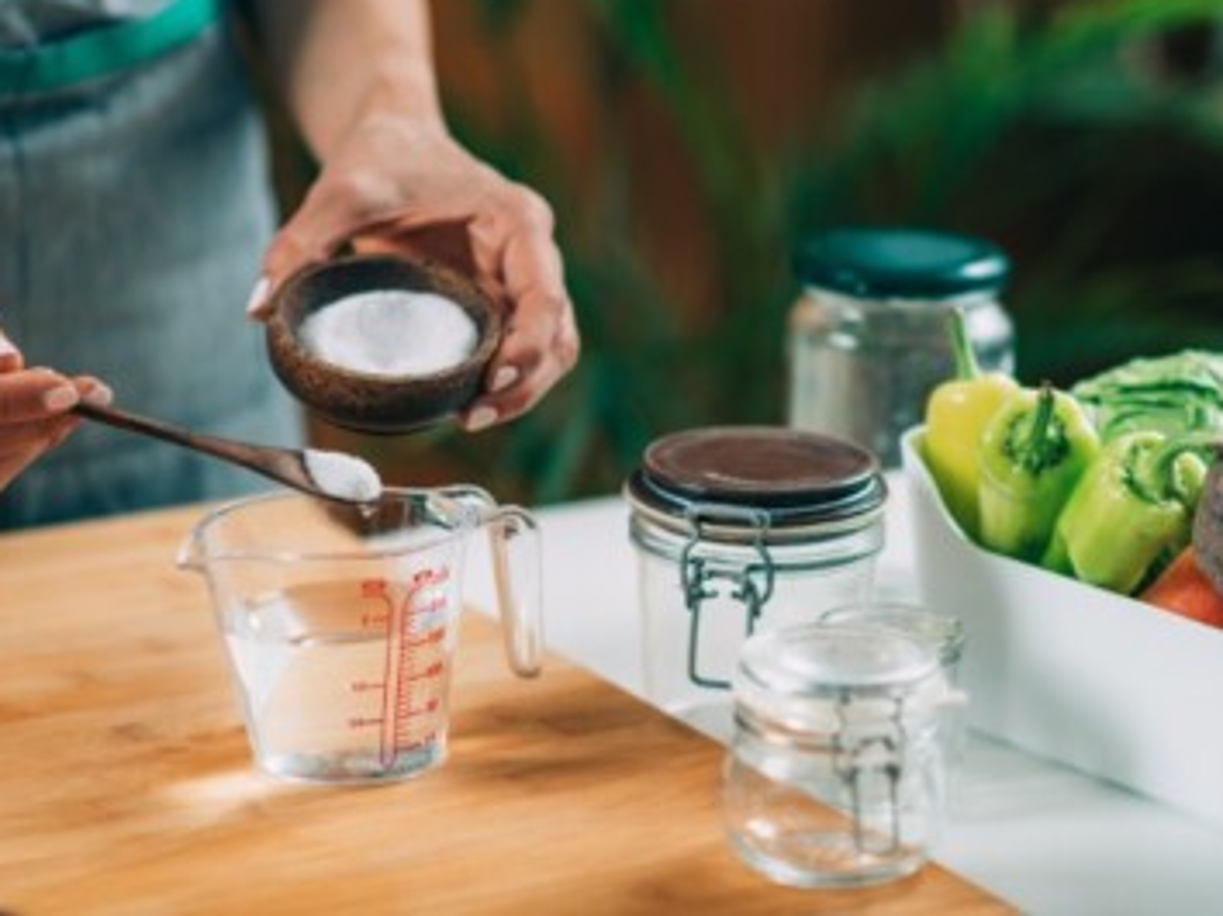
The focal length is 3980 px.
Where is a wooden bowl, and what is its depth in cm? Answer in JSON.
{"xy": [378, 388], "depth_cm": 168.2}
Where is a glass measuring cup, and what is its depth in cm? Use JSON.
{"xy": [357, 620], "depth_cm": 156.4}
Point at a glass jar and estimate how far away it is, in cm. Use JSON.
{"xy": [744, 551], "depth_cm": 157.8}
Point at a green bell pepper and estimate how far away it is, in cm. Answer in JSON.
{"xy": [962, 426], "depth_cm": 161.4}
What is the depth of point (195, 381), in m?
2.079
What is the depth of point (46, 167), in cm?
198.1
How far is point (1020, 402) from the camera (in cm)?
157.9
